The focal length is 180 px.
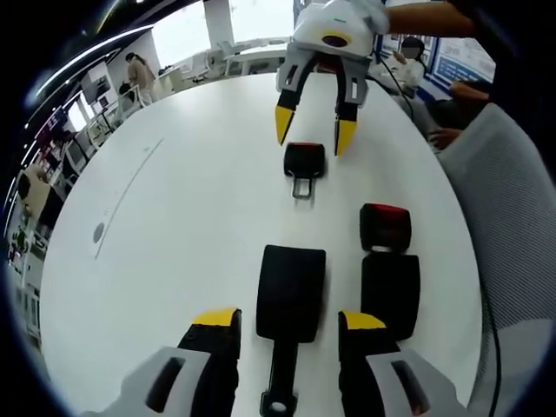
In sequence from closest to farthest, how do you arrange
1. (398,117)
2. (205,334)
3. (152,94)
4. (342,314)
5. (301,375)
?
(205,334), (342,314), (301,375), (398,117), (152,94)

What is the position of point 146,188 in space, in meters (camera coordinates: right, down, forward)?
(-0.226, -0.053, 0.234)

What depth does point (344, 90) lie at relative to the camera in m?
0.17

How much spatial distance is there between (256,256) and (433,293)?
0.642 feet

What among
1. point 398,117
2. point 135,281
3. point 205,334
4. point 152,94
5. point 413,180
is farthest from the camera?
point 152,94

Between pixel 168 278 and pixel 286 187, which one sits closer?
pixel 168 278

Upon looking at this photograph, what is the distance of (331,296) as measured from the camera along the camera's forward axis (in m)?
0.15

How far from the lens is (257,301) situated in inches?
5.02

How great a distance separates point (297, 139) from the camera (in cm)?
26.3

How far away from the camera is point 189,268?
16.9cm

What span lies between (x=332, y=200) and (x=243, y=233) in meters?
0.10

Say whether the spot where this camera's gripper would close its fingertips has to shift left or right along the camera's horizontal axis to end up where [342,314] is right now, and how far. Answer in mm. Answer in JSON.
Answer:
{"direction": "right", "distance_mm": 31}

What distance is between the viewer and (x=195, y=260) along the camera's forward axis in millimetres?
174

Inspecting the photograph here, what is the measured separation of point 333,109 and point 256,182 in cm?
24.2

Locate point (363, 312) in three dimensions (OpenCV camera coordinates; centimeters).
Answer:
(6.1, 7.0, 12.1)

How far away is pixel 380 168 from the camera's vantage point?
228mm

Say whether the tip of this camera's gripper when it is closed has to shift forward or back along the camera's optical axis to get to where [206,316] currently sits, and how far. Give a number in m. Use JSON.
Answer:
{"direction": "back", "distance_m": 0.030}

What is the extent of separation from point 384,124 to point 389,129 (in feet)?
0.05

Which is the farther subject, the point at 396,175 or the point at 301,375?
the point at 396,175

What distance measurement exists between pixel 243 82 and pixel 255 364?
665 mm

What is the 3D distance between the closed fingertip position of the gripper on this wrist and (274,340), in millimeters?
43

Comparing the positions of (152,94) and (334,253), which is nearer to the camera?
(334,253)

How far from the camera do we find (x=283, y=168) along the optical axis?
217mm

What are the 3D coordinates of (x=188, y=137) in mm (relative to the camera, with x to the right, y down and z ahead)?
(-188, -162, 294)

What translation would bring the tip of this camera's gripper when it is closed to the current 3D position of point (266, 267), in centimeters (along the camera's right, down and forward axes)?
(-1.8, -2.4, 2.2)

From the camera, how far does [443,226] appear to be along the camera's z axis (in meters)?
0.18

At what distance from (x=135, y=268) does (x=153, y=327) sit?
0.260 ft
